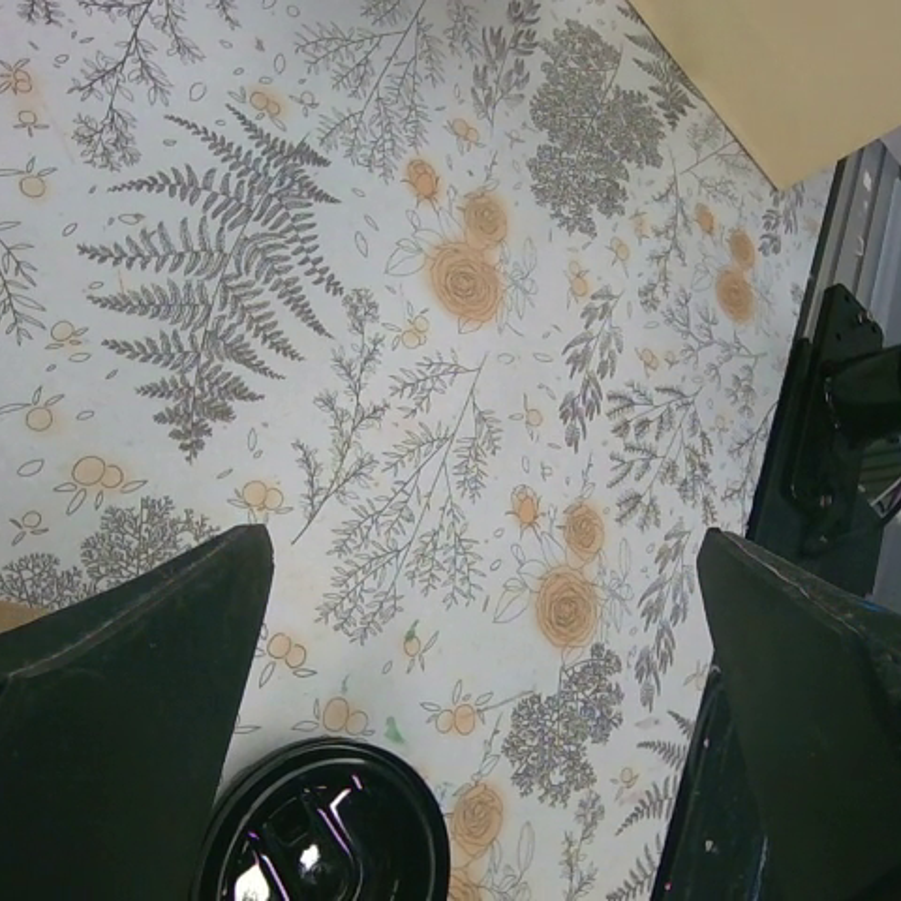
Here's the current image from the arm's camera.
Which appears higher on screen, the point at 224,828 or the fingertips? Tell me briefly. The fingertips are higher in the camera image.
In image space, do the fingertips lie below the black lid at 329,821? No.
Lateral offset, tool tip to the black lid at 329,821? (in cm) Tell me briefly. For the black lid at 329,821: 5.8 cm to the left.
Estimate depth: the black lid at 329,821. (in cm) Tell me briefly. Close to 26.5 cm.
